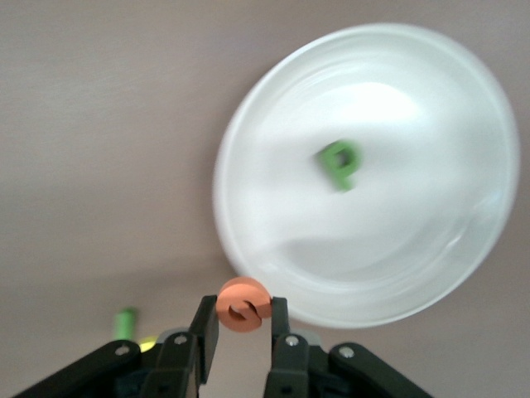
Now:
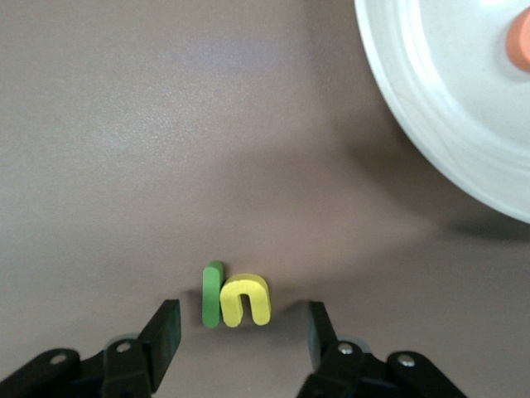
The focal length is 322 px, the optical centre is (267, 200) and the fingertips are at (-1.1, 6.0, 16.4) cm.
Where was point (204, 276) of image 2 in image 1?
[115, 321]
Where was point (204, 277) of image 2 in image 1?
[115, 321]
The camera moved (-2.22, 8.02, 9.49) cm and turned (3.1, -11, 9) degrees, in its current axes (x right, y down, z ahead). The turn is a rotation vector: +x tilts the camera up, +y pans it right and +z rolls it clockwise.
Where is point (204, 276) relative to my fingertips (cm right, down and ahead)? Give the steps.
Same point in image 1: (115, 321)
Lens distortion: small
Corrected for the turn = (115, 321) rotated by (-3.1, 11, -9) degrees = (203, 350)
Shift in y = 350 - 276 = 74 px
Pixels from centre = 350 - 200 = 150 px
Depth = (focal length * move down - pixels from centre * move ahead) / shift = (322 * 8.02 - 150 * 9.49) / 74 = (2582.44 - 1423.5) / 74 = 1158.94 / 74 = 15.7 cm
Right of the camera = (x - centre x) * depth / focal length = (204 - 267) * 15.7 / 322 = -3.1 cm
Down from the camera = (y - centre y) * depth / focal length = (276 - 200) * 15.7 / 322 = 3.7 cm
From the fingertips = (right, down, depth) - fingertips = (-3.1, 3.7, 15.7) - (-1.1, 6.0, 16.4) = (-2.0, -2.3, -0.7) cm
Between the fingers? no
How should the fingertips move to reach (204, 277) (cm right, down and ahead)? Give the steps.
Same point in image 1: (115, 321)
Lens distortion: small
Corrected for the turn = (115, 321) rotated by (-3.1, 11, -9) degrees = (203, 350)
Shift in y = 350 - 277 = 73 px
Pixels from centre = 350 - 200 = 150 px
Depth = (focal length * move down - pixels from centre * move ahead) / shift = (322 * 8.02 - 150 * 9.49) / 73 = (2582.44 - 1423.5) / 73 = 1158.94 / 73 = 15.9 cm
Right of the camera = (x - centre x) * depth / focal length = (204 - 267) * 15.9 / 322 = -3.1 cm
Down from the camera = (y - centre y) * depth / focal length = (277 - 200) * 15.9 / 322 = 3.8 cm
From the fingertips = (right, down, depth) - fingertips = (-3.1, 3.8, 15.9) - (-1.1, 6.0, 16.4) = (-2.0, -2.2, -0.5) cm
Between the fingers? no
